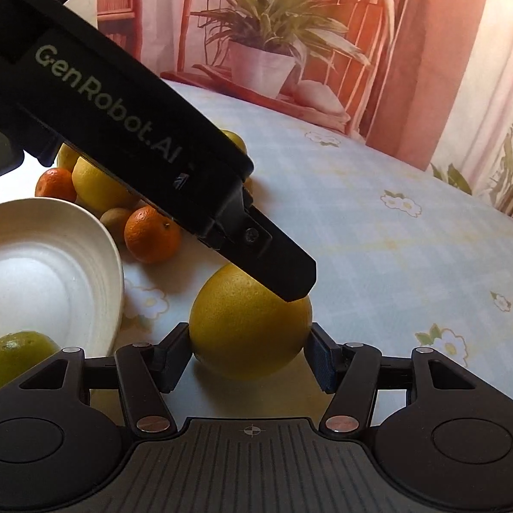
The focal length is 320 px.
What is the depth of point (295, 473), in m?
0.04
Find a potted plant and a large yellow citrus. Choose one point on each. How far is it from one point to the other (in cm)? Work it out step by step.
Potted plant: pixel (264, 40), depth ≈ 45.5 cm
Large yellow citrus: pixel (250, 324), depth ≈ 11.6 cm
Difference in the image plane ≈ 39.1 cm
Depth difference = 45.5 - 11.6 = 33.9 cm
Distance = sqrt(difference in the image plane^2 + depth difference^2) = sqrt(39.1^2 + 33.9^2) = 51.7 cm
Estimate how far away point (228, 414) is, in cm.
14.9
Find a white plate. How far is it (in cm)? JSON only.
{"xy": [49, 272], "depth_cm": 18.8}
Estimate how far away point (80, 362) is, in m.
0.08
